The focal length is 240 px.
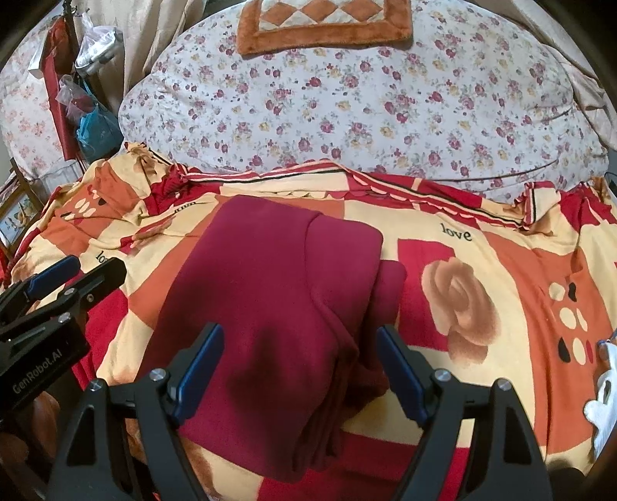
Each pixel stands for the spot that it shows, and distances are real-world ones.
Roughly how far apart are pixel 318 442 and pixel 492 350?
19.0 cm

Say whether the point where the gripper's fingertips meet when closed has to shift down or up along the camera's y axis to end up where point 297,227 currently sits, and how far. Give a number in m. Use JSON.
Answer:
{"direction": "up", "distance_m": 0.071}

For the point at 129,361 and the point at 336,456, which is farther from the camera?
the point at 129,361

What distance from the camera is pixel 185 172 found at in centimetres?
50.7

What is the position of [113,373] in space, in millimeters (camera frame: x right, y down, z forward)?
(-226, 135, 200)

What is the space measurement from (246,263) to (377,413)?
0.564ft

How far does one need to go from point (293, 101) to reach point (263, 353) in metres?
0.479

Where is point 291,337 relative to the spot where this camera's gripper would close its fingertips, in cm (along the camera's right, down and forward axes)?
(-0.6, 1.3, 2.2)

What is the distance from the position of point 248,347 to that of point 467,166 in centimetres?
48.0

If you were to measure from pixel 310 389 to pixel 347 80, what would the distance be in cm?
51.7

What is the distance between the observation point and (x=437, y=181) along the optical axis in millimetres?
378

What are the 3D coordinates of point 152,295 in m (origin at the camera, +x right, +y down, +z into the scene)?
(-0.193, 0.043, 0.270)

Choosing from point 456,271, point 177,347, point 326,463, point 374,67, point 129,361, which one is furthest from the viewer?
point 374,67

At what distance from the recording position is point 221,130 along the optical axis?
487mm

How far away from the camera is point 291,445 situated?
0.103 metres

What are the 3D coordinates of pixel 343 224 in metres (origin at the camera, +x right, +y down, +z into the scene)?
(0.045, -0.039, 0.233)

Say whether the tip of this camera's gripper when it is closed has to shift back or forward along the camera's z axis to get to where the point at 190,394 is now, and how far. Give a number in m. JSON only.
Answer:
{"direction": "back", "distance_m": 0.059}

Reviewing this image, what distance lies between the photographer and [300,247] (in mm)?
208

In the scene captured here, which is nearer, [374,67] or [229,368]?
[229,368]

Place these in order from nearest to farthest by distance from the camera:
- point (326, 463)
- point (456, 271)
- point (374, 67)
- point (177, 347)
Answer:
point (326, 463) → point (177, 347) → point (456, 271) → point (374, 67)

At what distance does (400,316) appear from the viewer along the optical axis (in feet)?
0.697

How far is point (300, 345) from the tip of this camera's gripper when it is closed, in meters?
0.024

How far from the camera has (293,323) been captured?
0.158 m

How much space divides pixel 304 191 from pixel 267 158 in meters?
0.120

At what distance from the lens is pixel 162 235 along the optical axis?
36.5cm

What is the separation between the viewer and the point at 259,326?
0.163 metres

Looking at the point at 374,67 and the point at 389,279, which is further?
the point at 374,67
